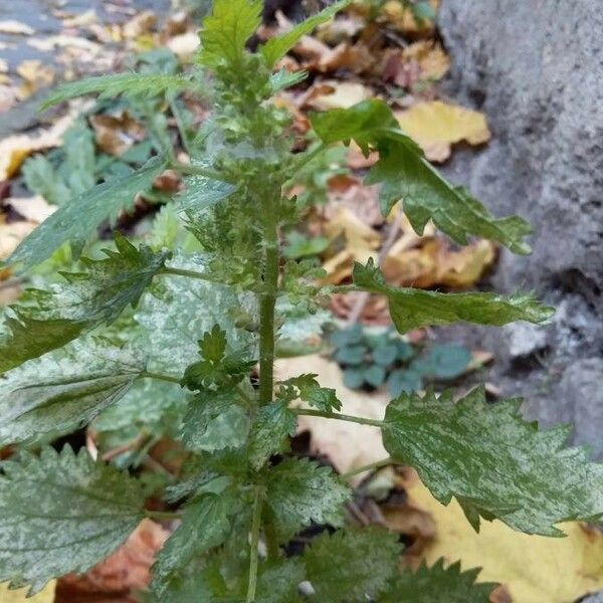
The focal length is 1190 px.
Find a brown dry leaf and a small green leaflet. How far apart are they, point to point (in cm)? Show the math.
Brown dry leaf: at (340, 432), depth ≈ 36.1 cm
Small green leaflet: at (415, 178), depth ≈ 20.2 cm
Difference in the image plane ≈ 6.1 cm
Depth difference = 36.1 − 20.2 = 15.9 cm
Total distance = √(difference in the image plane² + depth difference²) = √(6.1² + 15.9²) = 17.0 cm
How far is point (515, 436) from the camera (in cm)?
23.0
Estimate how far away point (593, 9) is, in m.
0.339
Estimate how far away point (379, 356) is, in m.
0.385
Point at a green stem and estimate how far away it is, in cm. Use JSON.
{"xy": [267, 309], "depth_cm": 22.0}
